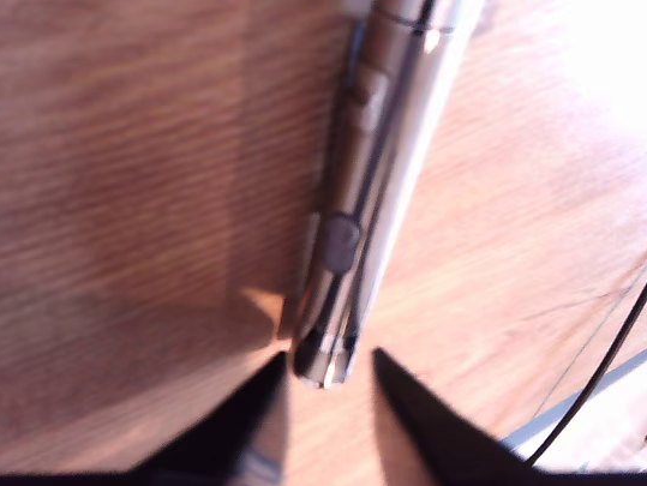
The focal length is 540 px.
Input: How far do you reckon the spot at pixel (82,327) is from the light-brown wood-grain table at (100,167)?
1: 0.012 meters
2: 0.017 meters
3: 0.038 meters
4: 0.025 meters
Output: 3: 0.038 meters
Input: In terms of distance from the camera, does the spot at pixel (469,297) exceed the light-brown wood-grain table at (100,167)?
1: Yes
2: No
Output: 1: Yes
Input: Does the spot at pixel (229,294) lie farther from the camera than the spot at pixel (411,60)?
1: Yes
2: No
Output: 1: Yes
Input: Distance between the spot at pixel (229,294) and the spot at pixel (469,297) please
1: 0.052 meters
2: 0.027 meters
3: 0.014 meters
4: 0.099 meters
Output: 4: 0.099 meters
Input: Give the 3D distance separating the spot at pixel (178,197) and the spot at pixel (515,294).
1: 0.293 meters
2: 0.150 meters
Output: 2: 0.150 meters
